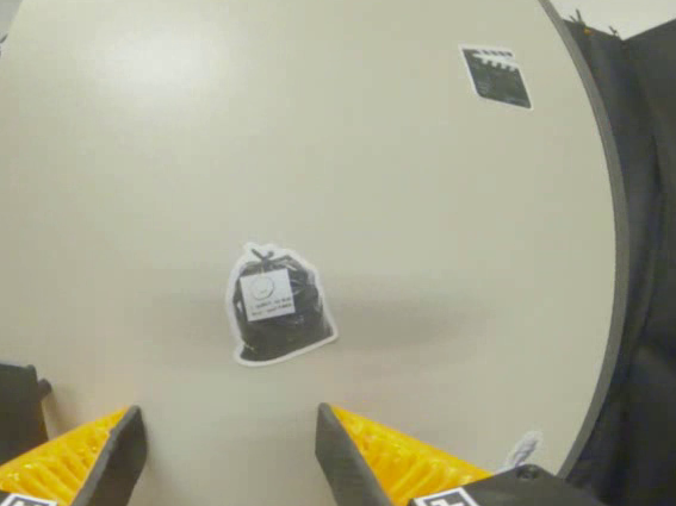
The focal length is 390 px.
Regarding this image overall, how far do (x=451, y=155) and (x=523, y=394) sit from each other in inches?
5.20

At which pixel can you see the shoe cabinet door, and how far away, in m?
[287, 170], 0.159 m

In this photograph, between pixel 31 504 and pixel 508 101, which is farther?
pixel 508 101

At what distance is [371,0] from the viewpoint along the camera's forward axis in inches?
7.01

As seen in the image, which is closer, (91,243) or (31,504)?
(31,504)

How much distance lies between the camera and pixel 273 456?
144mm

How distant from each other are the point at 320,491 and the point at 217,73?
22.6 cm

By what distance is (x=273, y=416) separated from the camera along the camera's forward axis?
14.6 cm

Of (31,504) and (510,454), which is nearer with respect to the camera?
(31,504)

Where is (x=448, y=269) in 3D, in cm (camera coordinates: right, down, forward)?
(4.8, 0.8, 16.4)

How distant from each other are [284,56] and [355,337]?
15.0cm

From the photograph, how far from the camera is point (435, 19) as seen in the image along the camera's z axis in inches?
7.17

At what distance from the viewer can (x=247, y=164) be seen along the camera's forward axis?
0.156m

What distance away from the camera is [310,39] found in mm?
169

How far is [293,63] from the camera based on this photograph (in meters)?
0.166

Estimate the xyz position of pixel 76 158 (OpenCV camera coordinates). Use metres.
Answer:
(-0.117, -0.052, 0.145)

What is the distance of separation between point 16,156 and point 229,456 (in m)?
0.196

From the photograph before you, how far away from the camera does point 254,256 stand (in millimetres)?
152
